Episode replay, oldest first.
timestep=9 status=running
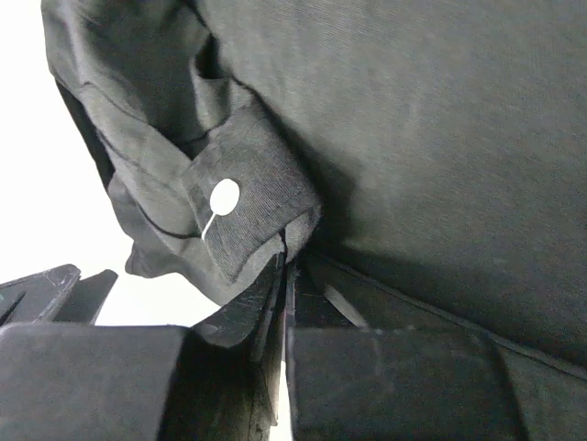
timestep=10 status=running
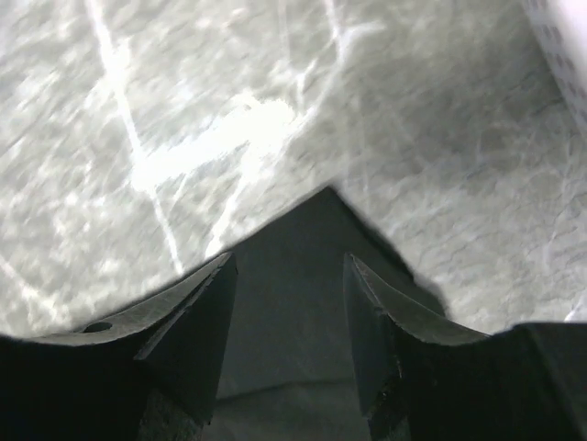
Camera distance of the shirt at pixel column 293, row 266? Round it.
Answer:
Maybe 21 centimeters.
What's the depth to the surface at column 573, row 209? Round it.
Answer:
Estimated at 17 centimeters.
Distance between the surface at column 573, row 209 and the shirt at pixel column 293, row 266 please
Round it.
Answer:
My estimate is 15 centimeters.
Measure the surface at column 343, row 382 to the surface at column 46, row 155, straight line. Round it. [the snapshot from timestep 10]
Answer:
Looks like 23 centimeters.
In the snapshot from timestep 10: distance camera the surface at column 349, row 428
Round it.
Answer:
Approximately 25 centimeters.
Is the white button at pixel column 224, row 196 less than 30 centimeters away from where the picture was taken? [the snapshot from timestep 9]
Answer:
yes
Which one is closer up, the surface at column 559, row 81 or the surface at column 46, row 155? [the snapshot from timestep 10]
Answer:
The surface at column 559, row 81 is closer to the camera.
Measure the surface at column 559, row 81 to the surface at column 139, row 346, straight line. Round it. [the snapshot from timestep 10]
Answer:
18 centimeters or so.
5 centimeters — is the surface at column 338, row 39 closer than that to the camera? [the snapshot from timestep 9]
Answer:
no
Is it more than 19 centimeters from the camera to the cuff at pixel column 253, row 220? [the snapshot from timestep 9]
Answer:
no
